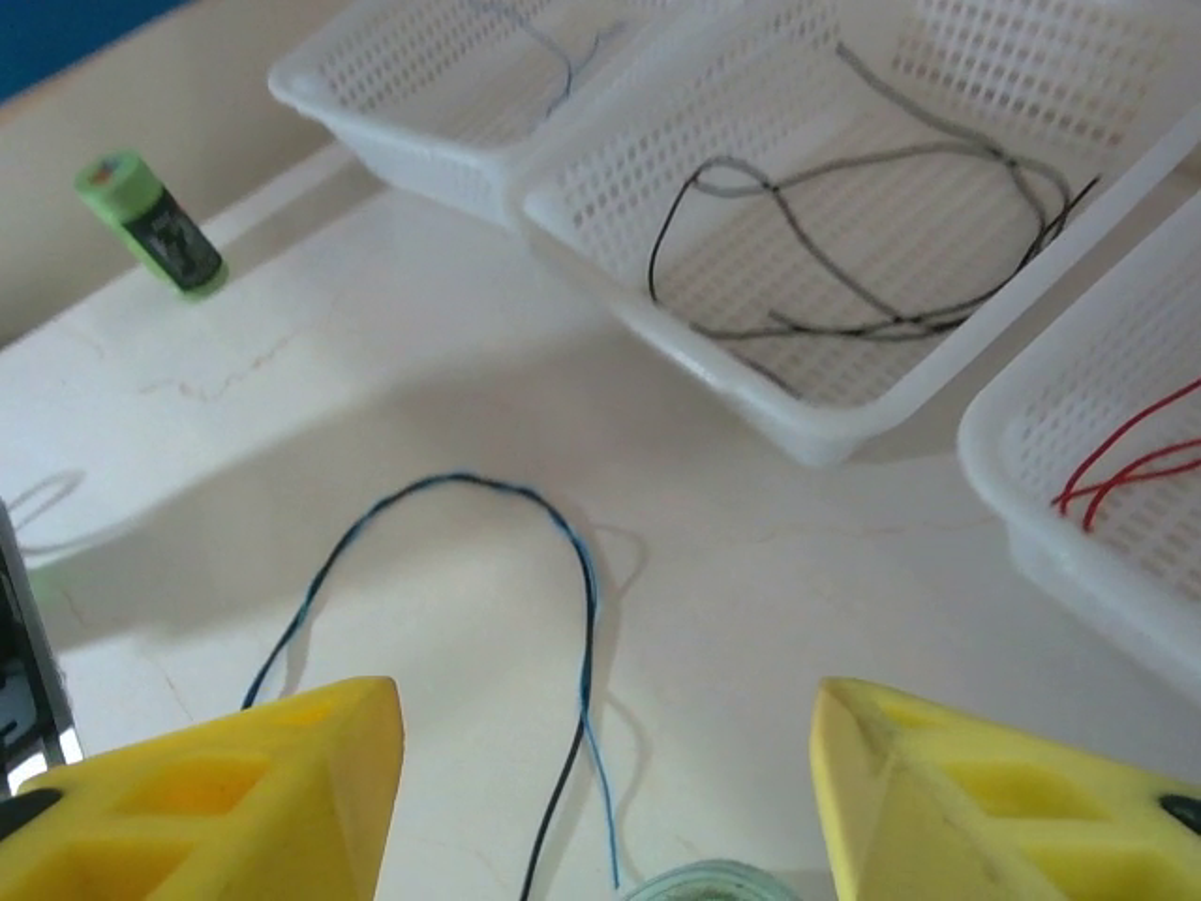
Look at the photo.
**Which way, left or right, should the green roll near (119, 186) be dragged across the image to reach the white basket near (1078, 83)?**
Right.

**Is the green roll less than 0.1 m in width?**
Yes.

